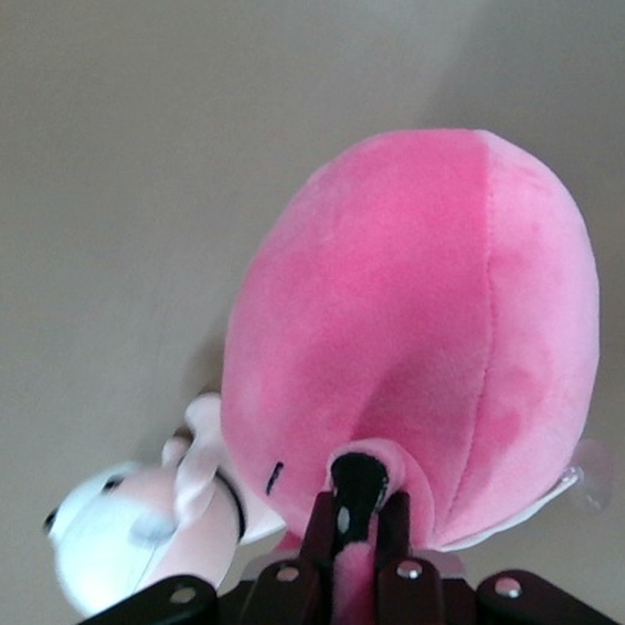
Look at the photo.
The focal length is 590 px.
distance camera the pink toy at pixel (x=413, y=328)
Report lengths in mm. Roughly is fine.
around 161 mm

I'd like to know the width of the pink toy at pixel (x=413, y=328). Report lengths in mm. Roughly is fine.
around 113 mm

